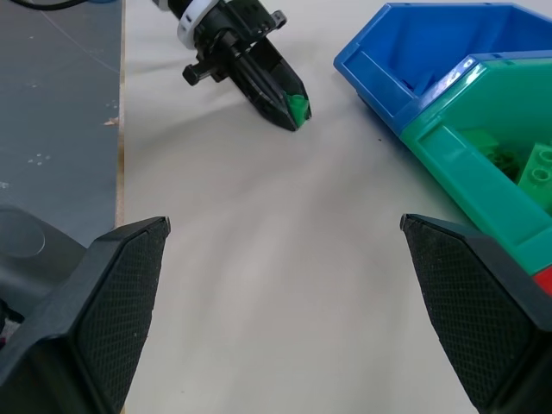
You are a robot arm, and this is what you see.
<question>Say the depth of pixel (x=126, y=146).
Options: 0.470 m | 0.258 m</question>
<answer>0.258 m</answer>
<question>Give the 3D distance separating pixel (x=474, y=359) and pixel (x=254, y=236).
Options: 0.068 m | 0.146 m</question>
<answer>0.146 m</answer>
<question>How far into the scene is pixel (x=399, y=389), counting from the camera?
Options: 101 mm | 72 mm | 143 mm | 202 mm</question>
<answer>143 mm</answer>
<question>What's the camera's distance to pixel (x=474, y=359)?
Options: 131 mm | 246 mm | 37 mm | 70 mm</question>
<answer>70 mm</answer>
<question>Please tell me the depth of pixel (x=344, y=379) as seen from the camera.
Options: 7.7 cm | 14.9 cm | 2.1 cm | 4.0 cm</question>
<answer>14.9 cm</answer>
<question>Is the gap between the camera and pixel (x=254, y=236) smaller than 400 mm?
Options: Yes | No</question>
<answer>Yes</answer>
